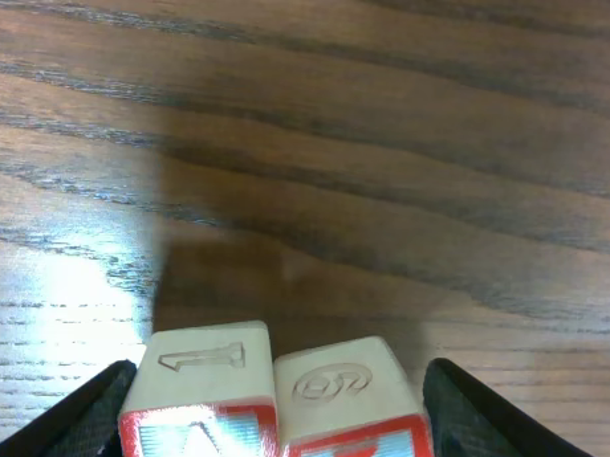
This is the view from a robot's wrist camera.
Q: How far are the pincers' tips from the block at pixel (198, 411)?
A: 2.3cm
